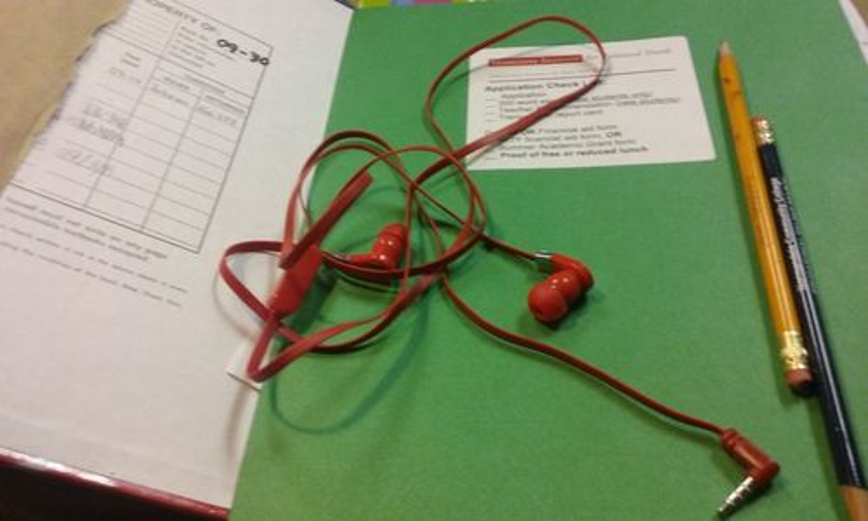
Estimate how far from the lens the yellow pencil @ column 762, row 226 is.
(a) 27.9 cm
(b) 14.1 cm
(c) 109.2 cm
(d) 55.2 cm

a

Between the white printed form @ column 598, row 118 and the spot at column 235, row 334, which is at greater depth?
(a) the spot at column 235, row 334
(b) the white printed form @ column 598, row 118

b

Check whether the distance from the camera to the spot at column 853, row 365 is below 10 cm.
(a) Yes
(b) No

b

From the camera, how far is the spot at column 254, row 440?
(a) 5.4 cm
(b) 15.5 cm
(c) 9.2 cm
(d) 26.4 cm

d

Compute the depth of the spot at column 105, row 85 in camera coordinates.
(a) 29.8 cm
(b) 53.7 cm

a

